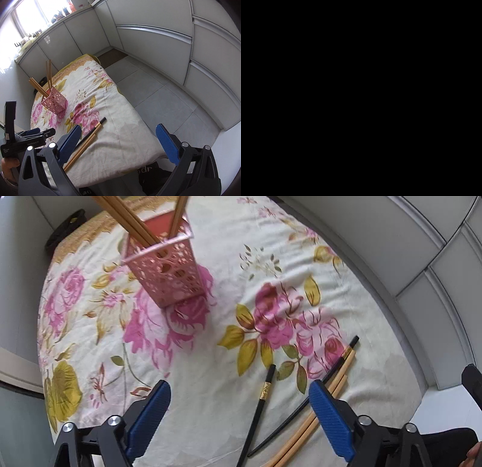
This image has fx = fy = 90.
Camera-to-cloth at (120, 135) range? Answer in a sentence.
I'd say 8.8 inches.
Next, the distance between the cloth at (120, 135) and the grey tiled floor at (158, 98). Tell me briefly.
Estimated: 18.7 inches.
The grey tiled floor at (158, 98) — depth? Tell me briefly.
23.7 inches from the camera.
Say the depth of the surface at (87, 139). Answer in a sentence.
That's 9.5 inches.
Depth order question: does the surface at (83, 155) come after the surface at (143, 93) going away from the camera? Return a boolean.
false
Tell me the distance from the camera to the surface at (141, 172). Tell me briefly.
About 13.4 inches.
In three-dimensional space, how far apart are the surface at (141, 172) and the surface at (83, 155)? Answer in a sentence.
That's roughly 12.3 inches.
